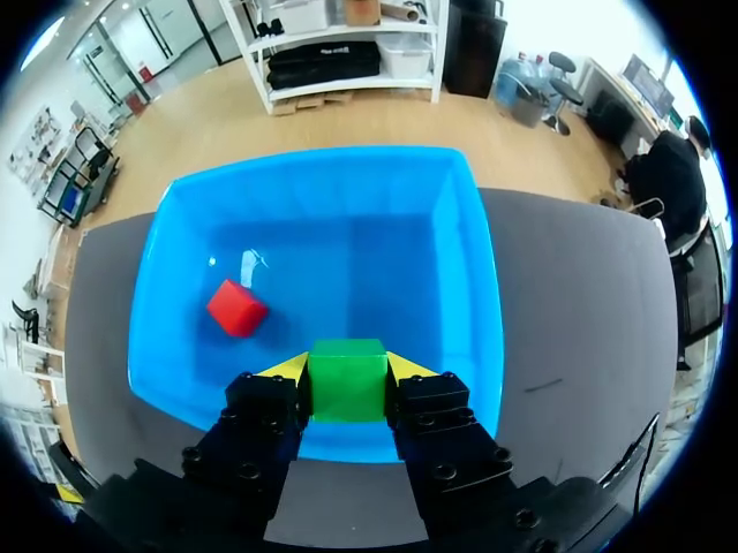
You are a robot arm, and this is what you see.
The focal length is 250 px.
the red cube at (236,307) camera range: 15.4 cm
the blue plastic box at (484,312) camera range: 10.3 cm
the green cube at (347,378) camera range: 9.0 cm
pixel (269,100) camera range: 125.7 cm
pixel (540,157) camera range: 106.4 cm
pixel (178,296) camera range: 16.2 cm
